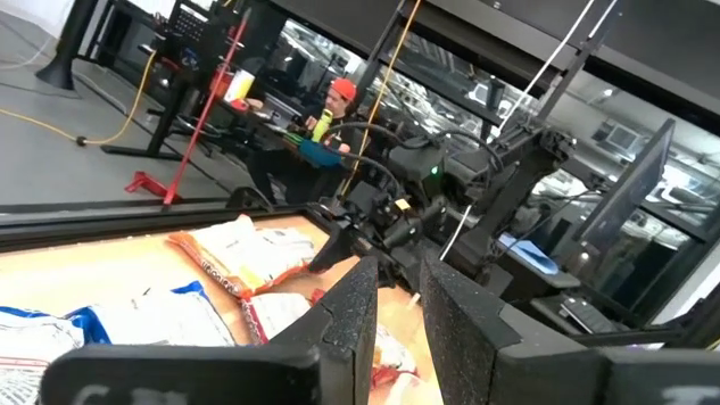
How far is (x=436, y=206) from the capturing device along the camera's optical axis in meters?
0.499

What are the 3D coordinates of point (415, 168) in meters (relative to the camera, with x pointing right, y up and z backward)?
(0.069, 0.042, -0.460)

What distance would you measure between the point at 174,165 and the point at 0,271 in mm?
2659

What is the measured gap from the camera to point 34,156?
1.860 meters

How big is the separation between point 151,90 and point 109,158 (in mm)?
1208

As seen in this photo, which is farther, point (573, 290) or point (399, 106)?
point (399, 106)

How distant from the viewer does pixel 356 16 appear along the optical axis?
133.41 inches

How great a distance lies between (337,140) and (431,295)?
2.497m

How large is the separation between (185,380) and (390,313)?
60.6 cm

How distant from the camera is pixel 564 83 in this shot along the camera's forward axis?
10.407 ft

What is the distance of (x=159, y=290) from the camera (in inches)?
12.21

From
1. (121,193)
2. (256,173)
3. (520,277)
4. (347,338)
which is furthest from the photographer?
(256,173)

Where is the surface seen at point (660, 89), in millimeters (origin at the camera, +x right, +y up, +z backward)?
(2429, 916, -2938)

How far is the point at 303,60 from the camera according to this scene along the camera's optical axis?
11.488ft

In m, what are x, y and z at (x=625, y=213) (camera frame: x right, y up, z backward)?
(0.844, -0.034, -1.155)

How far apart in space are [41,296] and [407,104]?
3474 mm

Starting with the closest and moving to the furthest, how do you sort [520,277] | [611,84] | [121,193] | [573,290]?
[520,277], [573,290], [121,193], [611,84]

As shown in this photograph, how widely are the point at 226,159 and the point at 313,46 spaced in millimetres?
1346

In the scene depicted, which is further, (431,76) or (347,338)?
(431,76)

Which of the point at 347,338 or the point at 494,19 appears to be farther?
the point at 494,19

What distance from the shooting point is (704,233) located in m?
2.994

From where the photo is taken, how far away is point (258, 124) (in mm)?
2189

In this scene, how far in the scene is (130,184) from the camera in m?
2.145
